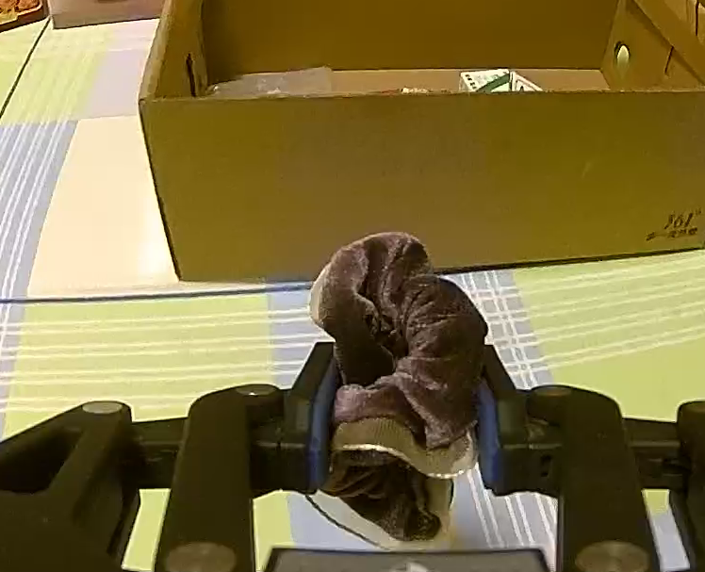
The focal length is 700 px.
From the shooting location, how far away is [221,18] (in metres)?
0.491

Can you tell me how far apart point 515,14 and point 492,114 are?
0.233m

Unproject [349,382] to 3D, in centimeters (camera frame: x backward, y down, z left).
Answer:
(-14.0, 1.9, 0.1)

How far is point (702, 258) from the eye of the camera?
1.386 ft

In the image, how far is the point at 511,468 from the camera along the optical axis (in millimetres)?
103

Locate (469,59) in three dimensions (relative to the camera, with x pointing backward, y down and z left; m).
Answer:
(-0.538, -0.180, -0.093)

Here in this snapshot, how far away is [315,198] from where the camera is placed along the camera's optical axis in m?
0.356

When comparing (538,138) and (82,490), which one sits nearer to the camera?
(82,490)

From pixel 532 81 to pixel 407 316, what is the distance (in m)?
0.451

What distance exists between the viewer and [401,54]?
531 millimetres

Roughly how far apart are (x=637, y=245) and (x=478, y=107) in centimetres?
16.5

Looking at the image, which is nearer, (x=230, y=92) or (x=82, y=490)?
(x=82, y=490)

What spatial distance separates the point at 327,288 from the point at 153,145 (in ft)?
0.671

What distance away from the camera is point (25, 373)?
358 mm

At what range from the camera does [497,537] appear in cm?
30.8

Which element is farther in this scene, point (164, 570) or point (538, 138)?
point (538, 138)

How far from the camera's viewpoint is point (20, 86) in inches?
20.65

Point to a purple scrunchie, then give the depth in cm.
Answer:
(403, 346), 14.3 cm

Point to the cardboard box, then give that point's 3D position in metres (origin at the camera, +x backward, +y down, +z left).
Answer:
(446, 176), at (-0.351, -0.055, -0.047)
